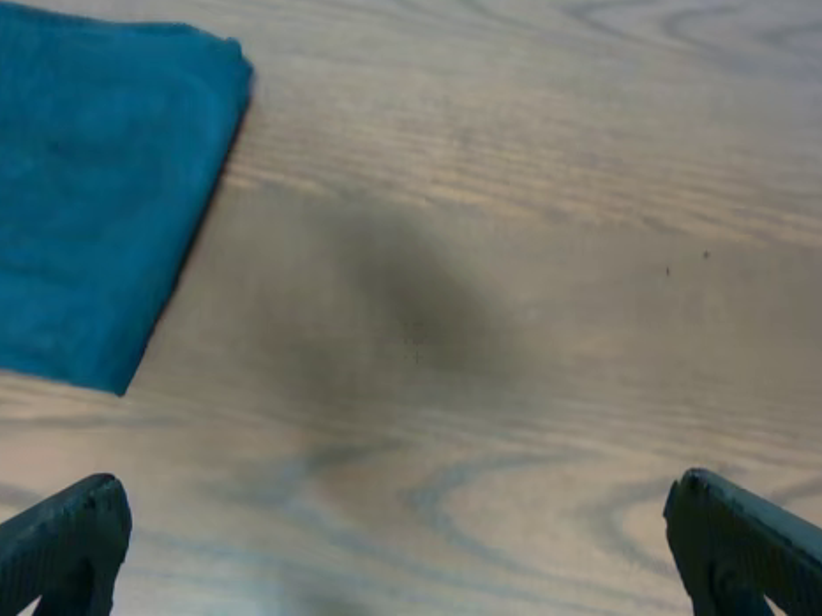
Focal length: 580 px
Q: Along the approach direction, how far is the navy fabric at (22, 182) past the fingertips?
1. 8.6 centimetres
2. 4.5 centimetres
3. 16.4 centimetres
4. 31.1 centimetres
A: 4
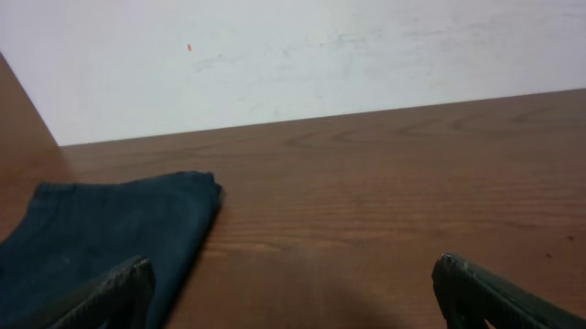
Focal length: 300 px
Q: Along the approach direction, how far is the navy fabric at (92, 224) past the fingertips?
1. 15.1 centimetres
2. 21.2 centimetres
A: 2
